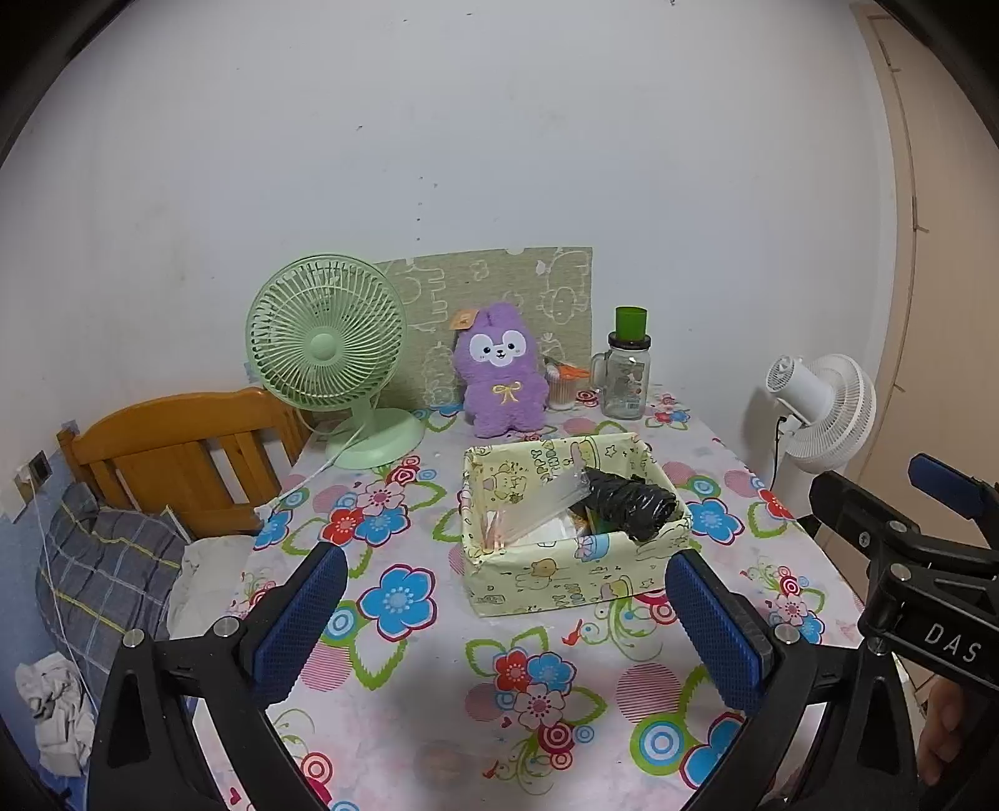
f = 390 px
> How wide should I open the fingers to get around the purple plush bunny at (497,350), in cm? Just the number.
12.0
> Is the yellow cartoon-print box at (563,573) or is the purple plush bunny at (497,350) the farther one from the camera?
purple plush bunny
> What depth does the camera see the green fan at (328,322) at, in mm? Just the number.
414
